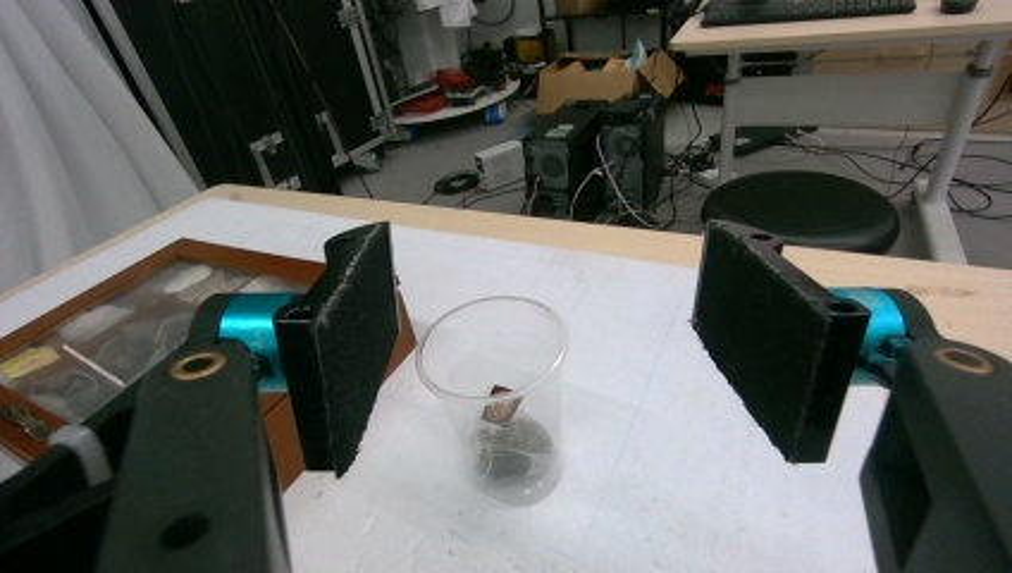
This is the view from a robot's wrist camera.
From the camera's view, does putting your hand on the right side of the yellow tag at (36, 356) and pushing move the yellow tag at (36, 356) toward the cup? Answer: no
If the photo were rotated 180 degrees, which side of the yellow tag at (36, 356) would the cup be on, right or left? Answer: left
